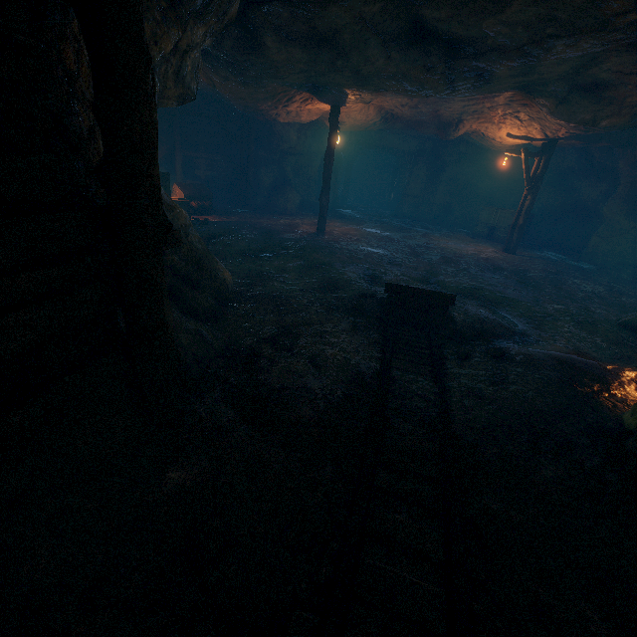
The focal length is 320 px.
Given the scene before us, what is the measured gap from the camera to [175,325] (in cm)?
396

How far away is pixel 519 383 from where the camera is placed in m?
4.40

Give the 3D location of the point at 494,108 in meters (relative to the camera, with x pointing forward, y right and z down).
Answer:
(11.96, 6.60, -7.87)

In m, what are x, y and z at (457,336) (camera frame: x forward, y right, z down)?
(5.74, 2.50, 0.33)

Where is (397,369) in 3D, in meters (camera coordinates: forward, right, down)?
(4.48, 1.11, 0.72)

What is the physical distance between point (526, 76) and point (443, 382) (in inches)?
303

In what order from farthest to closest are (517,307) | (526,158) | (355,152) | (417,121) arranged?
(355,152) → (417,121) → (526,158) → (517,307)

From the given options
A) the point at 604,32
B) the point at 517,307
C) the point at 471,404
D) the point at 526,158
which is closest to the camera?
the point at 471,404

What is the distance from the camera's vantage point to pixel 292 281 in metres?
7.58

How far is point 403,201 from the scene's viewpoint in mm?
22891

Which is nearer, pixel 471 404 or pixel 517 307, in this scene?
pixel 471 404

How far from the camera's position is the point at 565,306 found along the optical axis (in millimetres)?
8211

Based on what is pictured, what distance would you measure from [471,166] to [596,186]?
7.02m

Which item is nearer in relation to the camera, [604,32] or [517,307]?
[604,32]

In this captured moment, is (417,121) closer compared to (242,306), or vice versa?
(242,306)

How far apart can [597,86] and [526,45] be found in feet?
10.8

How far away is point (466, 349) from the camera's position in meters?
5.11

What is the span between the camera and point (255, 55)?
7.20 metres

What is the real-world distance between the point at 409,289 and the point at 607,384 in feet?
10.5

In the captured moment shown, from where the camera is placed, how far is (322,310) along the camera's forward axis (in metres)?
6.10

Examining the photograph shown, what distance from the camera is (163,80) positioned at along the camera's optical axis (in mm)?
5617

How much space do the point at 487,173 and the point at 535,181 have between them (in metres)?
8.45

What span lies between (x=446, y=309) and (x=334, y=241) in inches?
289
